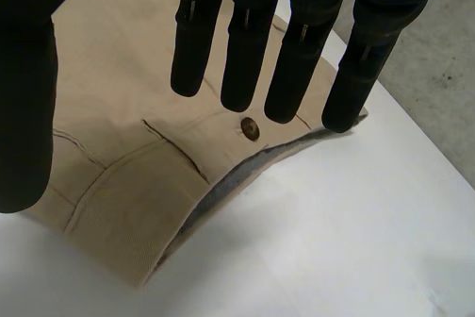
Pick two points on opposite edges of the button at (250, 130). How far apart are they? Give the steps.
Actual size ≈ 2.0 cm
Endpoints: (244, 117), (255, 140)
Size in pixels = √((255 - 244)² + (140 - 117)²) = 25 px
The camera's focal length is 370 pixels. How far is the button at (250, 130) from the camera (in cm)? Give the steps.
Distance = focal length · actual size / size in pixels = 370 · 2.0 / 25 = 29.6 cm
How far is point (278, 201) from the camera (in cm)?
27.1
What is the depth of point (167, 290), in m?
0.18
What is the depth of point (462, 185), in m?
0.57
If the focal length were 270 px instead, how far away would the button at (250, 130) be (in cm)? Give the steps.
Distance = focal length · actual size / size in pixels = 270 · 2.0 / 25 = 21.6 cm
